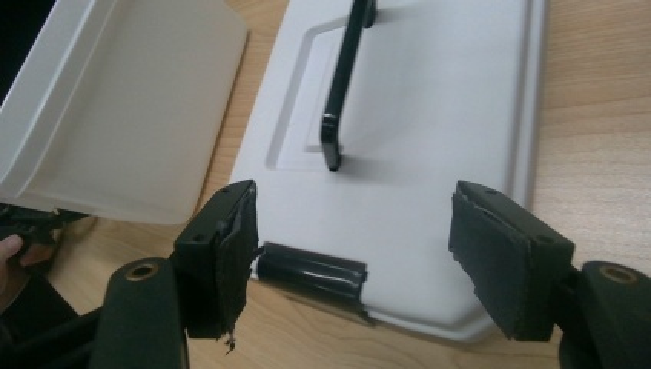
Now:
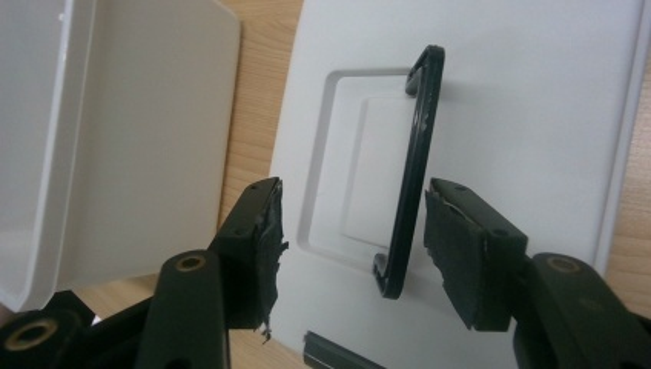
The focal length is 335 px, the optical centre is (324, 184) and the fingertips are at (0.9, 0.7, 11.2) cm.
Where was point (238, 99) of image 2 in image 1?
[237, 84]
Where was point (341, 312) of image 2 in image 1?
[310, 222]
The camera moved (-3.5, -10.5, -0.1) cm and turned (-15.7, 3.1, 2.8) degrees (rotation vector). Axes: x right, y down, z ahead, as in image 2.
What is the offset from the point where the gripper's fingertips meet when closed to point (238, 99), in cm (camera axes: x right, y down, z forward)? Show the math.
Same point in image 1: (237, 84)
Lens distortion: small
With the camera's turn undone = (237, 84) rotated by (15.7, -3.1, -2.8) degrees = (196, -25)
Disparity in y = -25 - 99 = -124 px
Pixels from centre = -25 - 184 = -209 px
Depth = (focal length · move down - pixels from centre · move ahead) / disparity = (335 · (-10.5) - (-209) · (-0.1)) / (-124) = (-3517.5 - 20.9) / (-124) = -3538.4 / (-124) = 28.5 cm
Right of the camera = (x - centre x) · depth / focal length = (238 - 324) · 28.5 / 335 = -7.3 cm
Down from the camera = (y - centre y) · depth / focal length = (99 - 184) · 28.5 / 335 = -7.2 cm
Offset = (right, down, depth) - fingertips = (-7.3, -7.2, 28.5) - (0.9, 0.7, 11.2) = (-8.2, -7.9, 17.3) cm
Between the fingers? no
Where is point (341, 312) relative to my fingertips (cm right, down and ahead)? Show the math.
Same point in image 1: (310, 222)
Lens distortion: small
With the camera's turn undone = (310, 222) rotated by (15.7, -3.1, -2.8) degrees = (291, 131)
Disparity in y = 131 - 312 = -181 px
Pixels from centre = 131 - 184 = -53 px
Depth = (focal length · move down - pixels from centre · move ahead) / disparity = (335 · (-10.5) - (-53) · (-0.1)) / (-181) = (-3517.5 - 5.3) / (-181) = -3522.8 / (-181) = 19.5 cm
Right of the camera = (x - centre x) · depth / focal length = (341 - 324) · 19.5 / 335 = 1.0 cm
Down from the camera = (y - centre y) · depth / focal length = (312 - 184) · 19.5 / 335 = 7.5 cm
Offset = (right, down, depth) - fingertips = (1.0, 7.5, 19.5) - (0.9, 0.7, 11.2) = (0.1, 6.8, 8.3) cm
Between the fingers? no
